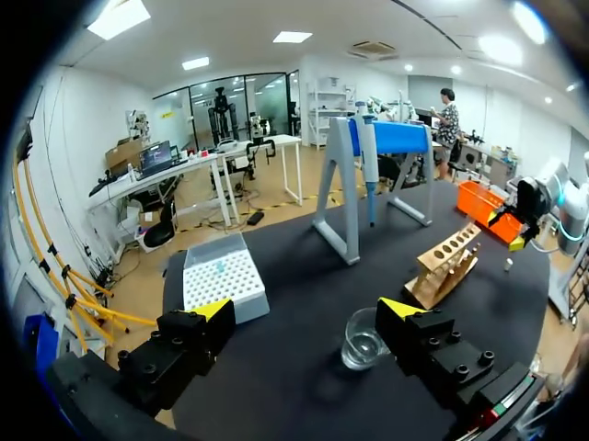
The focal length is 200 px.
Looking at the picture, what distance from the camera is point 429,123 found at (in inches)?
165.83

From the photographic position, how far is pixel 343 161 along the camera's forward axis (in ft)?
1.012

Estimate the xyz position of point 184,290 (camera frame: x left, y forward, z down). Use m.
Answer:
(0.192, 0.261, 0.097)

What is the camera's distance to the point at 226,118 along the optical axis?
8.336 feet

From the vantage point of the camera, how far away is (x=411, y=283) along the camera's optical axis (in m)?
0.318

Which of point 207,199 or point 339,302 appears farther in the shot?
point 207,199

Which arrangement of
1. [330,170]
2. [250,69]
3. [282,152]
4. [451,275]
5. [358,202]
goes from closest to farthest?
[451,275] < [330,170] < [358,202] < [282,152] < [250,69]

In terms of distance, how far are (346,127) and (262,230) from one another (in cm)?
32.6

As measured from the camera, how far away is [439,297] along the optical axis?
0.285 m

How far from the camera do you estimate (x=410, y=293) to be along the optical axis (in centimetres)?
30.3

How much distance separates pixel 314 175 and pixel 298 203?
97.6 centimetres

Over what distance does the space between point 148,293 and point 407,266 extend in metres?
1.790

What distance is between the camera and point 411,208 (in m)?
0.532

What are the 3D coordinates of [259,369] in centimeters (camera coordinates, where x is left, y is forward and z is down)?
(6.4, 22.3, 20.0)

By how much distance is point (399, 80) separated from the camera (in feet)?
13.706

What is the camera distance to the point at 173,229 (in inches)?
49.12

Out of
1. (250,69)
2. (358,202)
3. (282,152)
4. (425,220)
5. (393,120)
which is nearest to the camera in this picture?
(425,220)

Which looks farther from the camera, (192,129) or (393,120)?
(192,129)

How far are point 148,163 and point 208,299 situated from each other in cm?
192.9

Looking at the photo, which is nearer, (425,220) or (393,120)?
(425,220)

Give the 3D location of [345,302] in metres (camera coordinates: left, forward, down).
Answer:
(-0.071, 0.316, 0.125)

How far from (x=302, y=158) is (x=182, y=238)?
2.800 meters

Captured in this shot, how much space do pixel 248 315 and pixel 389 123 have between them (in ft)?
1.467
